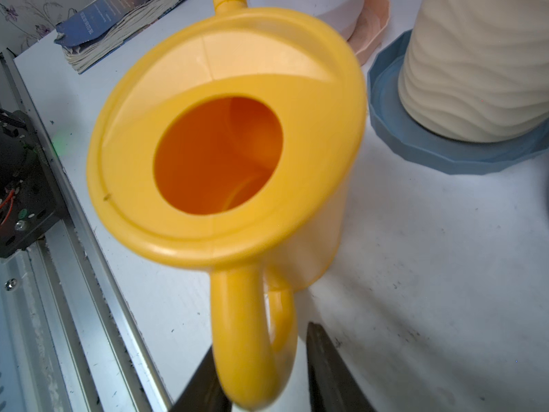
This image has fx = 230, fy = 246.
Input: What's the horizontal offset of the white pot at pixel (499, 59) from the tool tip in this view? Measure in cm. Tell me briefly.
Output: Should be 11.5cm to the right.
Input: Report the depth value at the white pot at pixel (499, 59). Measure in cm. Tell me briefly.
Output: Estimated at 11.5cm.
